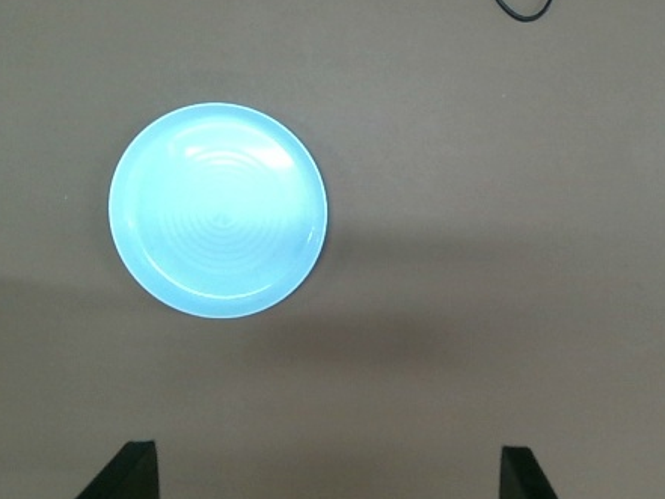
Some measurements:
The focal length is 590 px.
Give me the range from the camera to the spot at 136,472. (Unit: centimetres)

Around 13.9 centimetres

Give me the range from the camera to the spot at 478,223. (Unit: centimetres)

Around 52.9 centimetres

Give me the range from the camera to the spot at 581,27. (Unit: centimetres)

Around 50.7 centimetres

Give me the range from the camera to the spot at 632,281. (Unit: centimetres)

Around 53.7 centimetres

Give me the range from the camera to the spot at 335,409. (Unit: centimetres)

Around 55.1 centimetres

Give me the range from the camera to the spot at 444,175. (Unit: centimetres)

Around 52.4 centimetres

